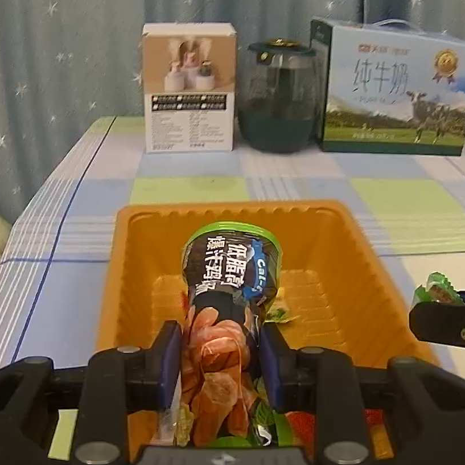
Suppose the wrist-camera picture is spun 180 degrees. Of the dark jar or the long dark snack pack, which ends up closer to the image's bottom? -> The dark jar
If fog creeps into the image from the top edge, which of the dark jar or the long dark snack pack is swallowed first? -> The dark jar
